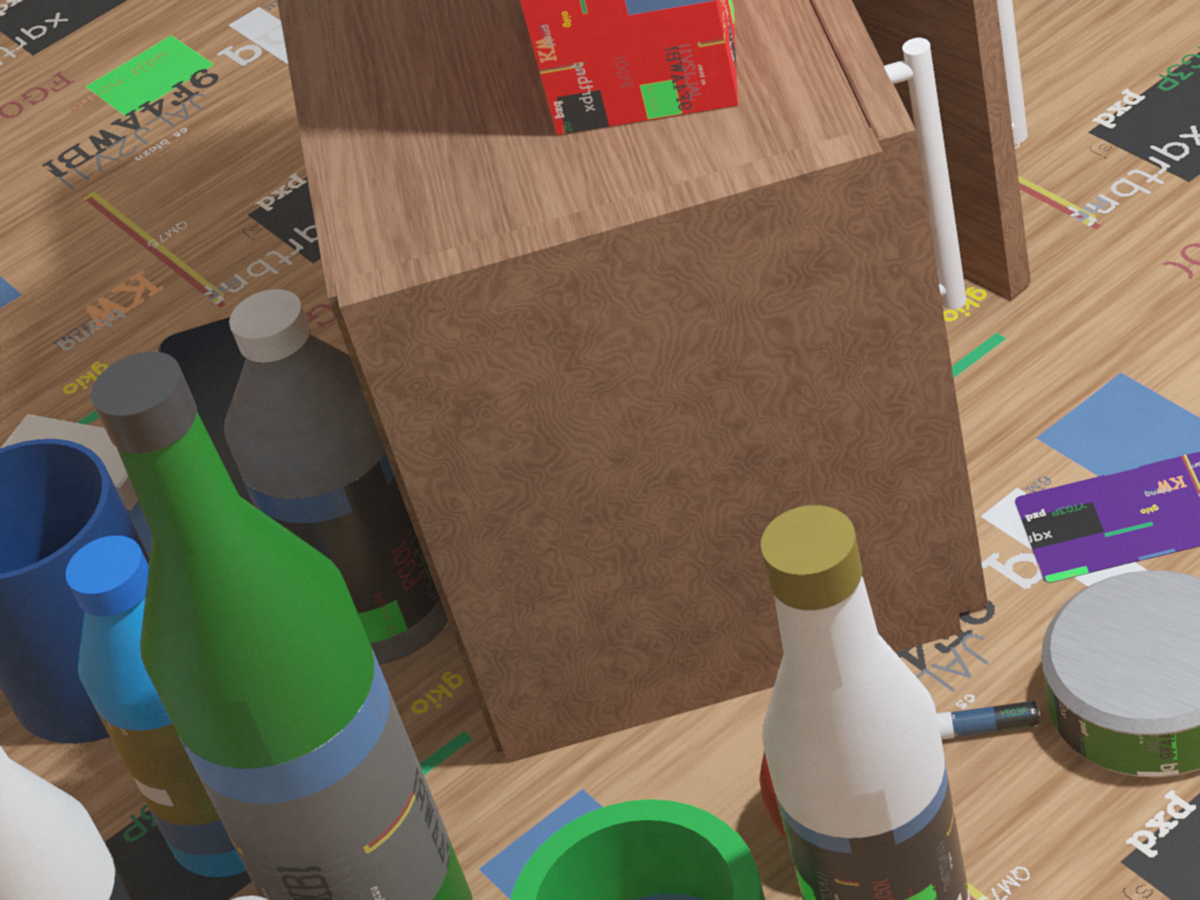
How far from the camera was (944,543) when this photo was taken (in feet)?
3.358

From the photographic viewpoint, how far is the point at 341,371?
104.1cm

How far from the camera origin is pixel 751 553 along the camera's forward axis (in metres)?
1.007

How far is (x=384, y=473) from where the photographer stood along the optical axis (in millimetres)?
1059

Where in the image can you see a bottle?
(327, 470)

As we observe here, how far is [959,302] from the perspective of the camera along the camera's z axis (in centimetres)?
111.7

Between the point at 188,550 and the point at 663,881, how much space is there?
25.9cm

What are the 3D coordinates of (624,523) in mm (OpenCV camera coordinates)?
(10, 29, 983)

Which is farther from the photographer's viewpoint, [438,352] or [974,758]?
[974,758]

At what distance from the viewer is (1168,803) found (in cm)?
97.8

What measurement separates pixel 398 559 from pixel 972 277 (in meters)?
0.324

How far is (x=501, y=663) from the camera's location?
1.022 m

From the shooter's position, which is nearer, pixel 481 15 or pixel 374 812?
pixel 374 812

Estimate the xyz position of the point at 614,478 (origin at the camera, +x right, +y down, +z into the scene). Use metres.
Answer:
(0.006, 0.011, 0.966)

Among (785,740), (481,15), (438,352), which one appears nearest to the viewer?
(785,740)

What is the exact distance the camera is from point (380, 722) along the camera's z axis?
2.990 ft

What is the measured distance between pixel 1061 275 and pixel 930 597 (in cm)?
23.6

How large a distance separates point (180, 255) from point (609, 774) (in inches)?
18.30
